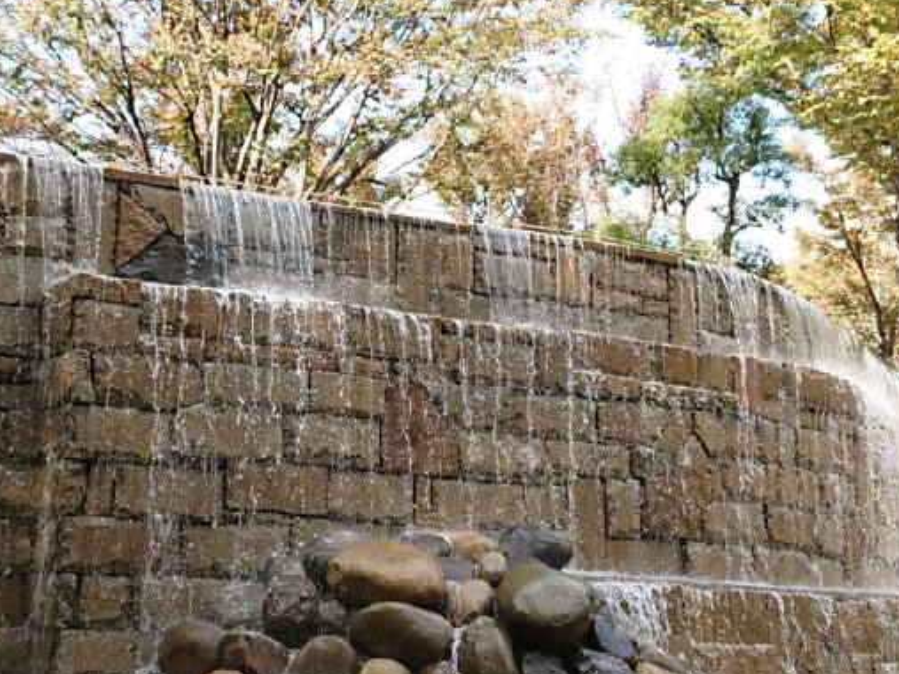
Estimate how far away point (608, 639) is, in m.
7.875
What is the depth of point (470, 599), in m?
7.664
